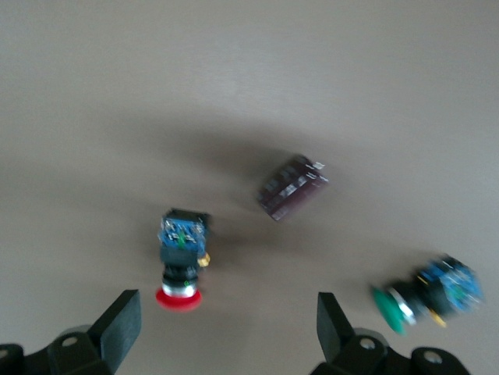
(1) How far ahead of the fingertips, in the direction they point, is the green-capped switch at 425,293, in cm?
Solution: 8.5 centimetres more.
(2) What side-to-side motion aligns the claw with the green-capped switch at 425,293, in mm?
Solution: About 159 millimetres to the right, I think.
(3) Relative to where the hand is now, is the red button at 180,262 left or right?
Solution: Left.
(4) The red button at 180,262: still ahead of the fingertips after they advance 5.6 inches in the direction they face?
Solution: No.
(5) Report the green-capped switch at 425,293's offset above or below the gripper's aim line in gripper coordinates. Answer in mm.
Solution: Move 39 millimetres down.
